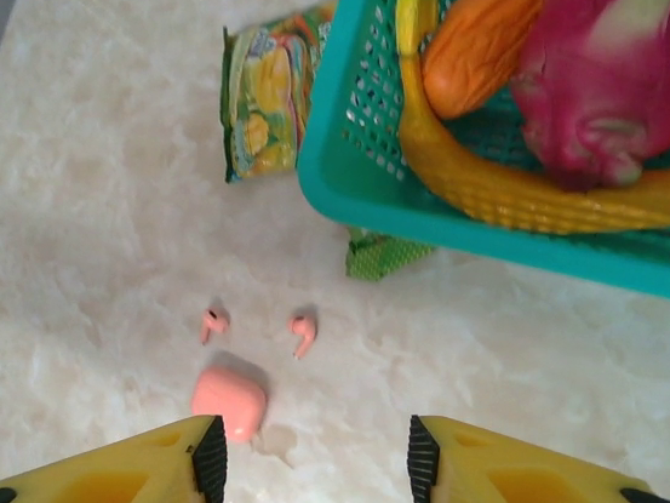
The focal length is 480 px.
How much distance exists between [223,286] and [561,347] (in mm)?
251

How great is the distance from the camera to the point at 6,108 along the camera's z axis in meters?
0.54

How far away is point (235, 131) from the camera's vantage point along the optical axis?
1.252 ft

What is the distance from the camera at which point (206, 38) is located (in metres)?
0.45

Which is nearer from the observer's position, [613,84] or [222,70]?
[613,84]

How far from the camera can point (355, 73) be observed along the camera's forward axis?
0.889 feet

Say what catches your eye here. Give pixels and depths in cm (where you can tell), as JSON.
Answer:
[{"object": "snack packet", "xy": [262, 102], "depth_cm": 37.5}, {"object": "teal basket", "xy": [436, 212]}, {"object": "dragon fruit", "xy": [605, 72], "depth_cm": 22.1}, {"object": "green packet", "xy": [384, 253], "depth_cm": 32.5}, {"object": "closed pink case", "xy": [227, 403], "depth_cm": 34.6}, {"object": "banana", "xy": [510, 186], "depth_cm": 28.5}]

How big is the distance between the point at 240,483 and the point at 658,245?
321 mm

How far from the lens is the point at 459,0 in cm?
29.0

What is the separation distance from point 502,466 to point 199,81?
442 millimetres

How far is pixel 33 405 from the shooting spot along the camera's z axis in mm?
446

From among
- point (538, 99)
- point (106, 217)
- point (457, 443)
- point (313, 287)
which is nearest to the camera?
point (457, 443)

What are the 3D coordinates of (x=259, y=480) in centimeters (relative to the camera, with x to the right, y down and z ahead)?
(-5.6, 17.0, 34.8)

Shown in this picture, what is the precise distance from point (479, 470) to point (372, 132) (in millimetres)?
252

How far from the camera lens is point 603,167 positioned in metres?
0.25

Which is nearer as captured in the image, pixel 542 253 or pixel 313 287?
pixel 542 253

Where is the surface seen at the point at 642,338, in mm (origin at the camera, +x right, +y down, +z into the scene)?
(178, 50, 280)

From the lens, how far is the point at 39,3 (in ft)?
1.82
